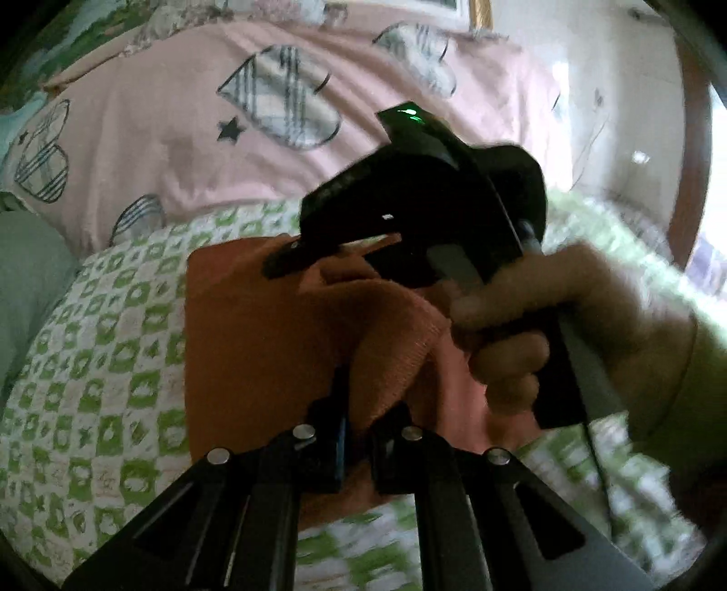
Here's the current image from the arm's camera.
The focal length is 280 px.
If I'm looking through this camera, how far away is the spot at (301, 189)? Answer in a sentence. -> The range from the camera to the spot at (301, 189) is 450 mm.
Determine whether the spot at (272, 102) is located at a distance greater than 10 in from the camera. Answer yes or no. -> Yes
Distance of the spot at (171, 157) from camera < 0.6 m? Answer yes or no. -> Yes
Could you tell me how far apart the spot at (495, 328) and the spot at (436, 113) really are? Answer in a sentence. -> Taking depth into account, the spot at (495, 328) and the spot at (436, 113) are 513 mm apart.
